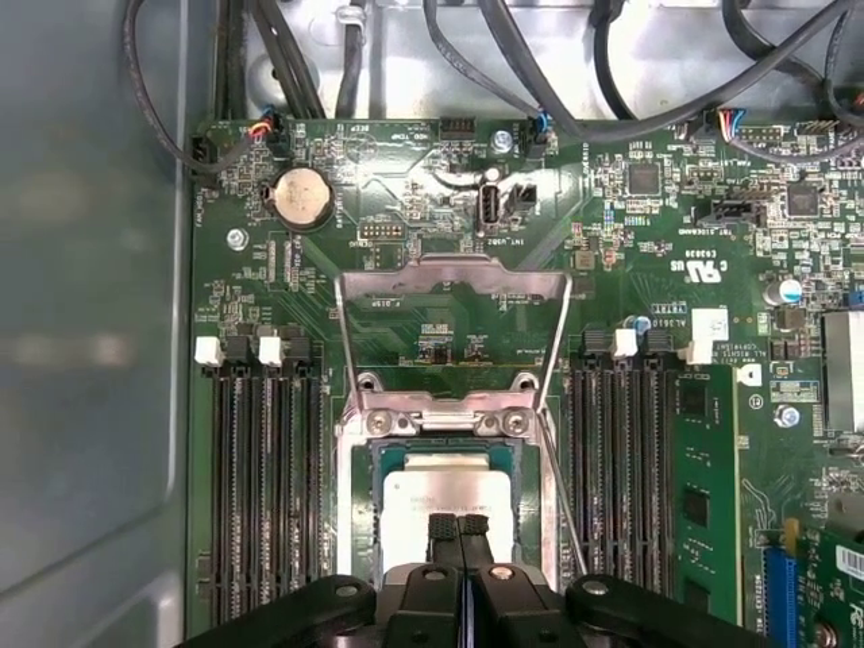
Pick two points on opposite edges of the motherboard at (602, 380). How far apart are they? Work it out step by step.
Physical span ≈ 22.8 cm
Opposite edges: (190, 374), (851, 384)
Span in the image = √((851 - 190)² + (384 - 374)²) = 661 px
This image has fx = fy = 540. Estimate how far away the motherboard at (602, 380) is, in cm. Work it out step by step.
Depth = focal length × physical span / span in the image = 540 × 22.8 / 661 = 18.6 cm
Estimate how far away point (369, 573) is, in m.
0.183
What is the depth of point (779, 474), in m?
0.187
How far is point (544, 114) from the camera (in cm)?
17.2
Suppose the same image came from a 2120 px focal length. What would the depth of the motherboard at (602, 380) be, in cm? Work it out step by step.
Depth = focal length × physical span / span in the image = 2120 × 22.8 / 661 = 73.1 cm
